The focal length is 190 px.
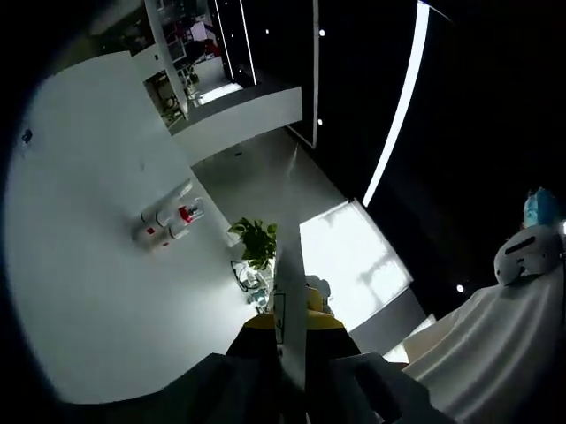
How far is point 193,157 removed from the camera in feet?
8.409

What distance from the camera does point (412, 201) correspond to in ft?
7.058

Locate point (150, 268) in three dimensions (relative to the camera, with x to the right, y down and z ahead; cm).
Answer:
(-31.2, 10.0, 31.8)

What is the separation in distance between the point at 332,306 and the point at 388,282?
0.956 meters

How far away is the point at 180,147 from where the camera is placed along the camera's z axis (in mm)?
2290

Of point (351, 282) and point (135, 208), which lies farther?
point (351, 282)

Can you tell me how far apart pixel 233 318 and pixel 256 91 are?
3057 mm

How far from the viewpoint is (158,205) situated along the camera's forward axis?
324 mm

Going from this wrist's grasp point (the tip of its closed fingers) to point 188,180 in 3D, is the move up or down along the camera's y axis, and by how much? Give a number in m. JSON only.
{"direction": "up", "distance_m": 0.140}

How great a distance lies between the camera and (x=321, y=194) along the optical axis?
312.0 cm

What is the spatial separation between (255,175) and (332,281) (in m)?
2.204

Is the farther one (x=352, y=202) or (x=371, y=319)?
(x=352, y=202)

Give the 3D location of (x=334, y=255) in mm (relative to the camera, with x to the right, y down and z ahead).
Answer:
(635, 478, 2701)

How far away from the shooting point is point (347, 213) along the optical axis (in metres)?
3.011

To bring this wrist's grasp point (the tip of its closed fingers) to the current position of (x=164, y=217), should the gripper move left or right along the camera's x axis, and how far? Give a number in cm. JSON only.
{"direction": "left", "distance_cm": 25.9}

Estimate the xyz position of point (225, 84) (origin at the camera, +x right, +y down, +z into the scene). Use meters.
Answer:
(-2.169, -4.524, 4.537)

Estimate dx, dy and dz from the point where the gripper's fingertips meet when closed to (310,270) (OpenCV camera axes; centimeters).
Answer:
(27.4, 62.5, 248.6)

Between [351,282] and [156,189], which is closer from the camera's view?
[156,189]

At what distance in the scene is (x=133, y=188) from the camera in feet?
1.162

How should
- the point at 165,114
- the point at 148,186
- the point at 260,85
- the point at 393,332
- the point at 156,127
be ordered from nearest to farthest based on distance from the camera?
the point at 148,186 < the point at 156,127 < the point at 393,332 < the point at 260,85 < the point at 165,114

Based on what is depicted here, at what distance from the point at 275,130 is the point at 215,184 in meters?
1.815

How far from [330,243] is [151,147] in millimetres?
2588

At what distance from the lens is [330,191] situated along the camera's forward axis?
3.160 meters

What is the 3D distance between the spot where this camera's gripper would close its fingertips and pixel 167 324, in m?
0.331

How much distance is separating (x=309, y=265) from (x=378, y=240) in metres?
1.201

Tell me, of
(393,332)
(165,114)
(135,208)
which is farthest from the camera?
(165,114)

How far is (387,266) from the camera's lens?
102.81 inches
